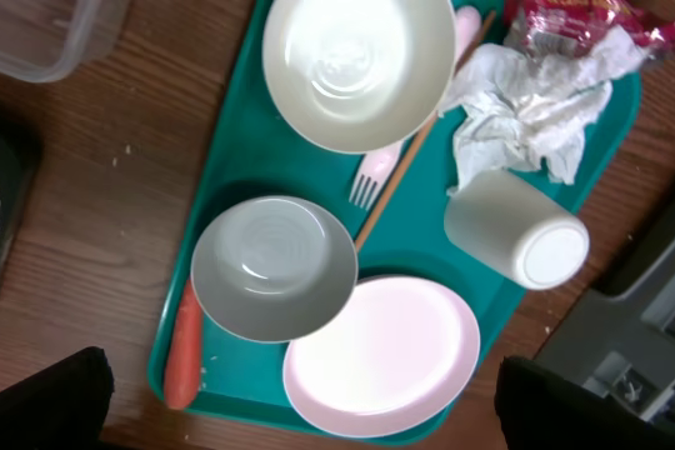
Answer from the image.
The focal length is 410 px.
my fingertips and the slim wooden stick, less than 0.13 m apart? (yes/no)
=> No
